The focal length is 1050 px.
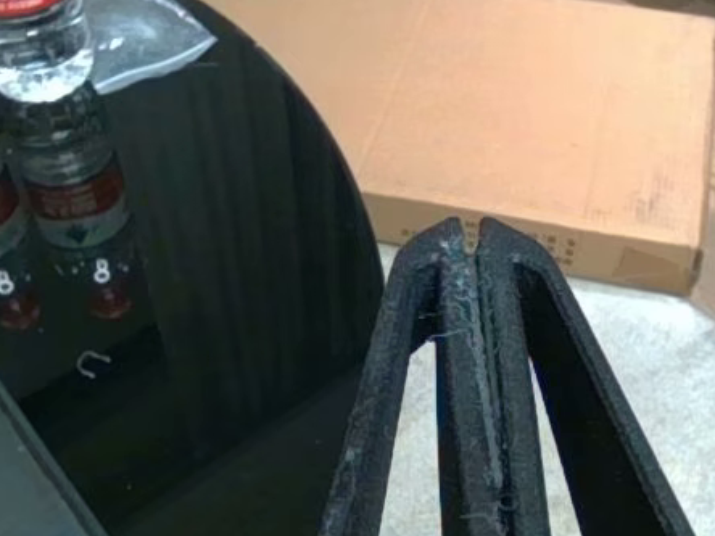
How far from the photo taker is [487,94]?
127.8 cm

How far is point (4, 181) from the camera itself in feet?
1.895

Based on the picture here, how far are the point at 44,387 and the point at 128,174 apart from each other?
0.498 feet

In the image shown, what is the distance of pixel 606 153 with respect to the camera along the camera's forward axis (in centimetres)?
119.8

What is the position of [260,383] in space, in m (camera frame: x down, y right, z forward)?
(0.053, -0.044, 0.468)

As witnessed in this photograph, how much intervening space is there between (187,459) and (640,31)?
1108 mm

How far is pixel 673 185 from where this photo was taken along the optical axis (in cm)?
115.5

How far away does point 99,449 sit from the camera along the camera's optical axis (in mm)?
442

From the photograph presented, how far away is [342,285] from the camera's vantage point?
51.1 centimetres

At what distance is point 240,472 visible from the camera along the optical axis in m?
0.433

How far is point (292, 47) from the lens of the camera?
1347 millimetres

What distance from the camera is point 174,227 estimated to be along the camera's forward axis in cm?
54.5

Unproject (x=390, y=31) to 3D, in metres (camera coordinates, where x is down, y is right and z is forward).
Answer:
(-0.302, 0.041, 1.378)

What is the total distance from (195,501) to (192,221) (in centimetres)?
17.2

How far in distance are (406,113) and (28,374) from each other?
83.5 cm

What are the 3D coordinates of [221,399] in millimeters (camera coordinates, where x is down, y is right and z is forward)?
(59, -60, 462)
